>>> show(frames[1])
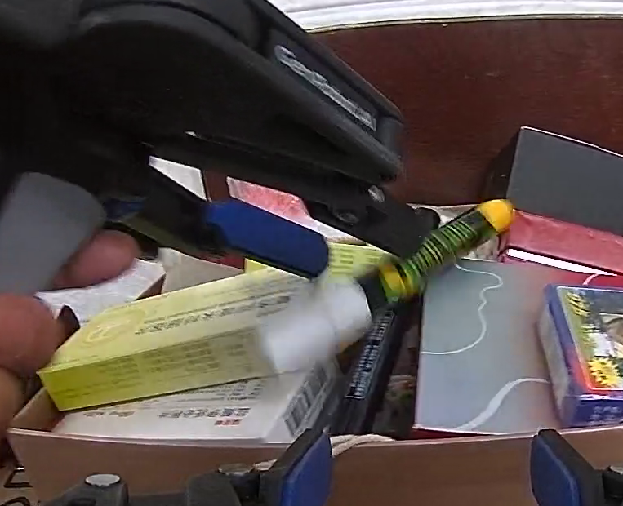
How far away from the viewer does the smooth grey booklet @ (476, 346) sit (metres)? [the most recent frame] 0.202
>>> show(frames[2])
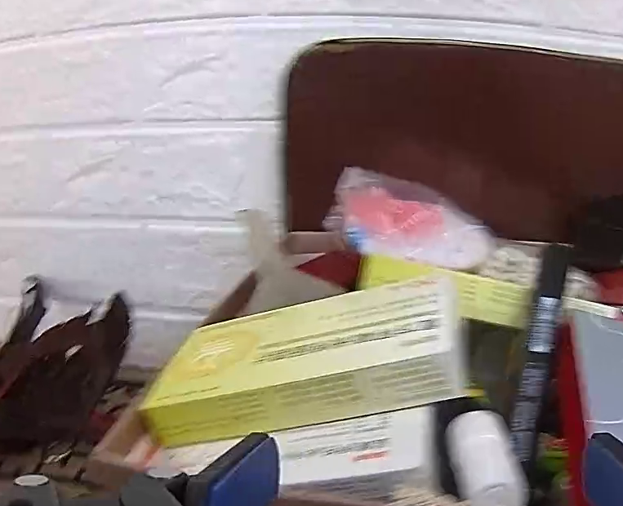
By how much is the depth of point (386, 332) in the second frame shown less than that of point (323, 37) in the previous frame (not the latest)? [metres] 0.185
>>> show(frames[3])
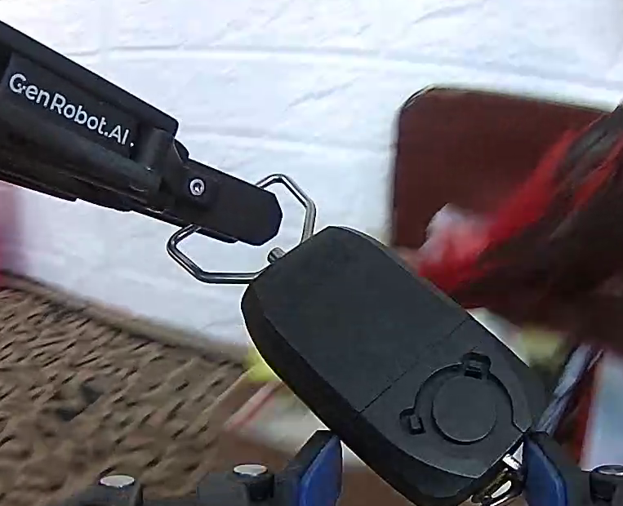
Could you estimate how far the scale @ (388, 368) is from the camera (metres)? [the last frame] 0.138
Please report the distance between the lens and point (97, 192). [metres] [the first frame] 0.142
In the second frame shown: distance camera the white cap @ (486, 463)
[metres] 0.170
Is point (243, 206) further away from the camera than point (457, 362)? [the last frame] Yes
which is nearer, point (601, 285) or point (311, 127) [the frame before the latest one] point (601, 285)
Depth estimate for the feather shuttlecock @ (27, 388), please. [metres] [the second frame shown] 0.376
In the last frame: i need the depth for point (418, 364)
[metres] 0.138
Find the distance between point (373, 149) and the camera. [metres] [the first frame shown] 0.146
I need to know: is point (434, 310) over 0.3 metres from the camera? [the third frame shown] No
